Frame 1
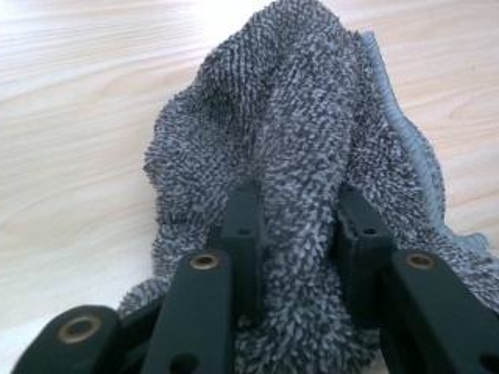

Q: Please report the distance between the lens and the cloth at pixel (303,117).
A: I'd estimate 0.086 meters.
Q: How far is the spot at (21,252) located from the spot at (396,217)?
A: Around 0.145 meters, point to point.
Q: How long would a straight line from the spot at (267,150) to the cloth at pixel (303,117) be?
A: approx 0.012 meters
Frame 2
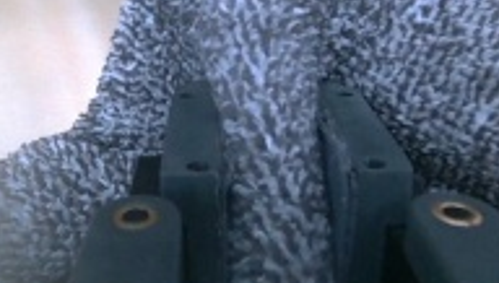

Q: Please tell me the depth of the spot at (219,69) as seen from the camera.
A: About 0.088 meters from the camera.
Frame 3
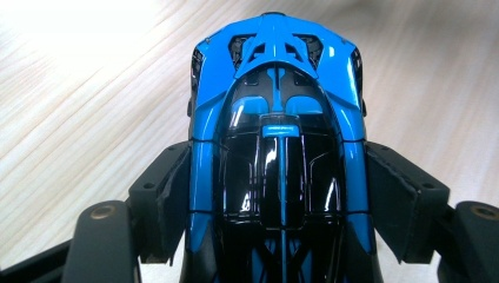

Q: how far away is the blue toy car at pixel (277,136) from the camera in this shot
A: Around 0.074 meters.
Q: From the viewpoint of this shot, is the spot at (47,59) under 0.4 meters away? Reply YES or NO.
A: YES
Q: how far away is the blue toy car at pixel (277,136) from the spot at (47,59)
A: It comes to 0.201 meters.
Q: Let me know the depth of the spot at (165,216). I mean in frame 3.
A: The spot at (165,216) sits about 0.064 meters away.
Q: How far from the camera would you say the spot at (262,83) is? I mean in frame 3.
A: 0.090 meters or so.
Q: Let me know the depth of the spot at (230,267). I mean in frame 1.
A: Depth: 0.065 meters.
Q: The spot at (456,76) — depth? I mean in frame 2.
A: It's 0.084 meters away.
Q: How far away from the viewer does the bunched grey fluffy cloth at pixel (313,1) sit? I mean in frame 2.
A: The bunched grey fluffy cloth at pixel (313,1) sits about 0.089 meters away.
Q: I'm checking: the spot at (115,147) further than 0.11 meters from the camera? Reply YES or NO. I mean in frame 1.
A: YES
